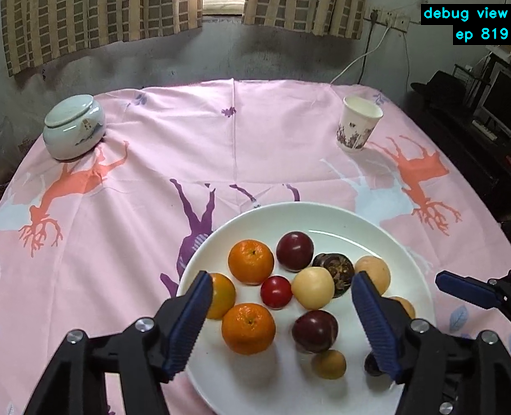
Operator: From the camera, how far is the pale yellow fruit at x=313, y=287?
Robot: 8.3 inches
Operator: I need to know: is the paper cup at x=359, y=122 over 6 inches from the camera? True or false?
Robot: True
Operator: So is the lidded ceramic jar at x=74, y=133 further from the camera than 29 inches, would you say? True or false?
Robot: False
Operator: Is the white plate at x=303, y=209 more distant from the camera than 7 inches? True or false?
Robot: True
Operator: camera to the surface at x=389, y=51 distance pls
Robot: 36.5 inches
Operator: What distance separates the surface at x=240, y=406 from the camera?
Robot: 6.5 inches
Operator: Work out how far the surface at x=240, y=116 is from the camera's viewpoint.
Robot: 18.4 inches
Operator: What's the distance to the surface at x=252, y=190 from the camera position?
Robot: 13.6 inches
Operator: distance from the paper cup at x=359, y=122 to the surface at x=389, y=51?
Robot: 36.8 inches
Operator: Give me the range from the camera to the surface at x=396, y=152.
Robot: 16.6 inches
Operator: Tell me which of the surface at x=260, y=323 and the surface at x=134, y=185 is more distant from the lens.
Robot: The surface at x=134, y=185
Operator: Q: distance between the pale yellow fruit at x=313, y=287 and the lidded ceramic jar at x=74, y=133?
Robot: 17.3 inches
